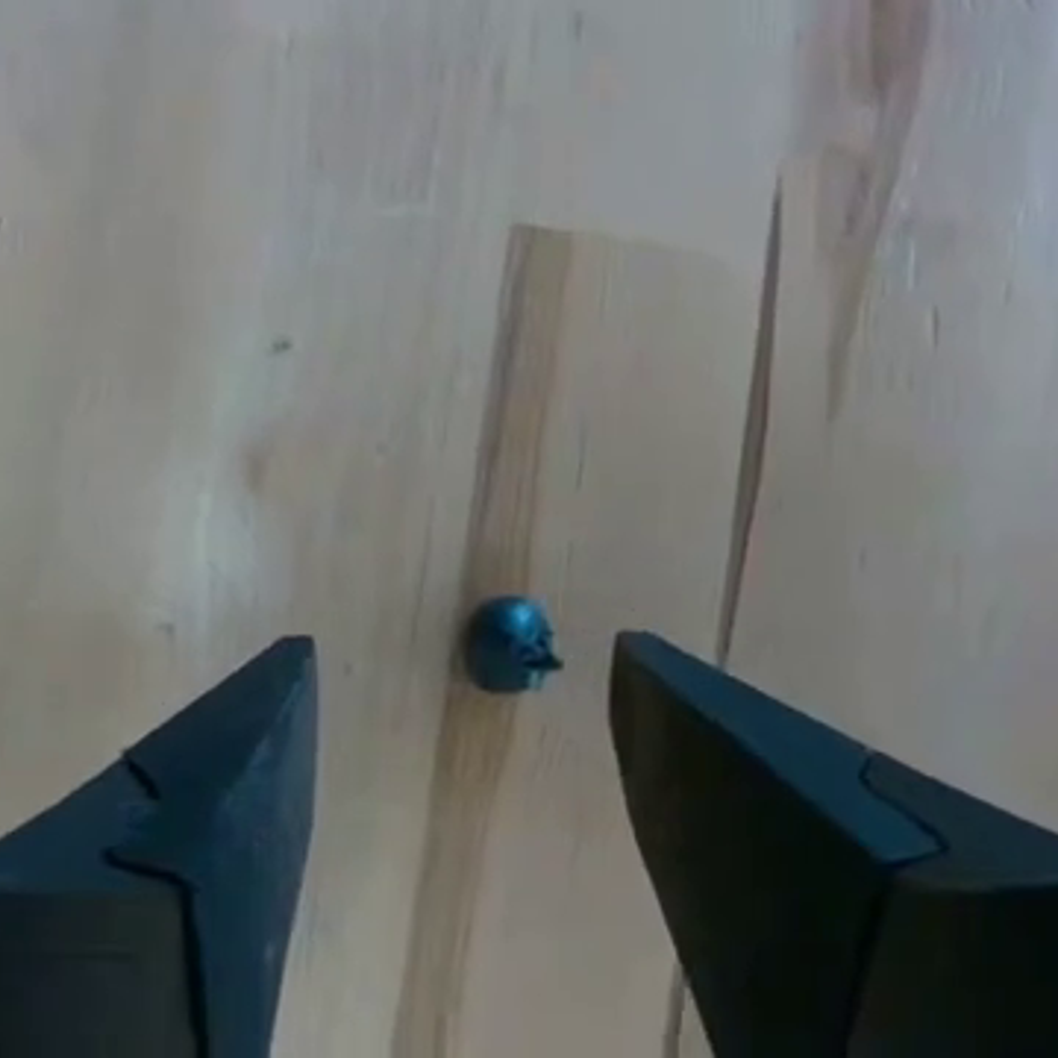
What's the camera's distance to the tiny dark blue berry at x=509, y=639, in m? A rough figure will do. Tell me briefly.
The tiny dark blue berry at x=509, y=639 sits 0.15 metres from the camera.

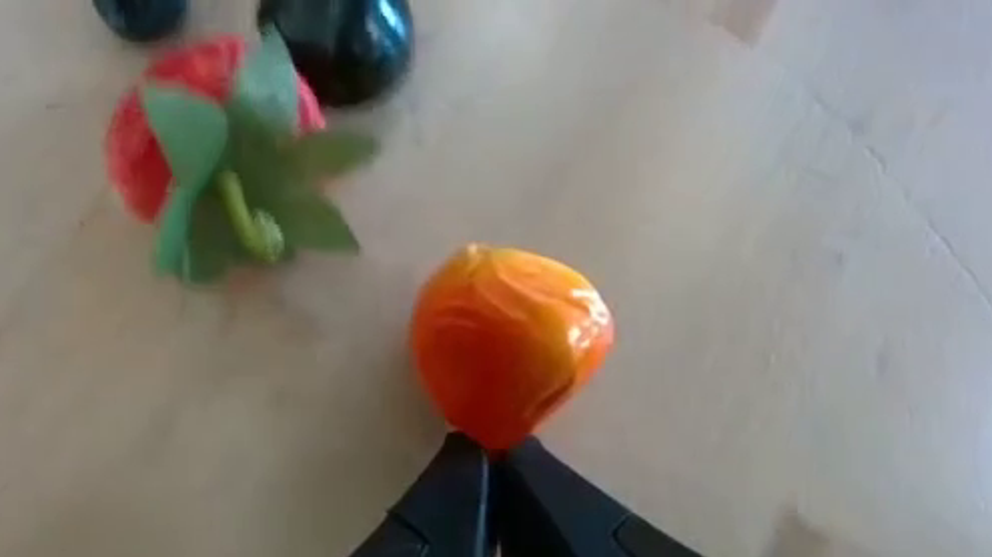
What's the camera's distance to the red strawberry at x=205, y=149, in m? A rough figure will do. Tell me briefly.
The red strawberry at x=205, y=149 sits 0.08 metres from the camera.

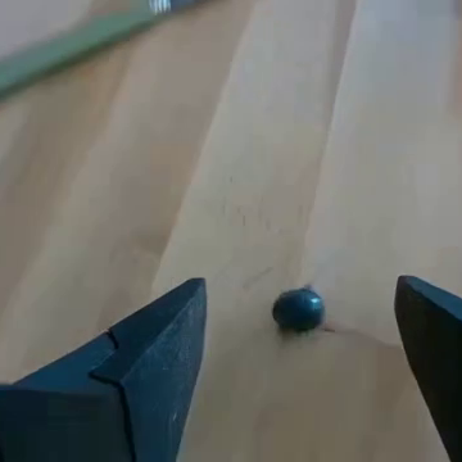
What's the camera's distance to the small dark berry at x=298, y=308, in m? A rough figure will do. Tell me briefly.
The small dark berry at x=298, y=308 sits 0.12 metres from the camera.

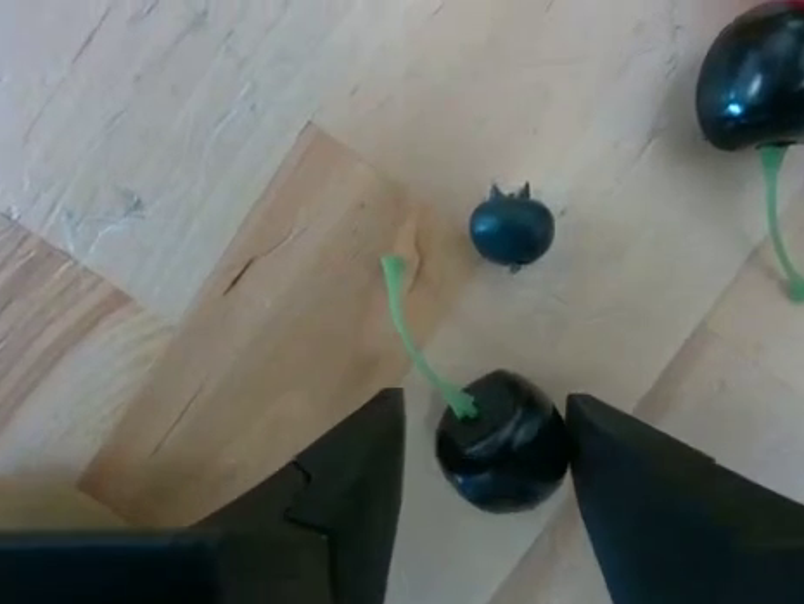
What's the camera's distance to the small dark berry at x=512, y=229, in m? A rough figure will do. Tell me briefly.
The small dark berry at x=512, y=229 sits 0.10 metres from the camera.

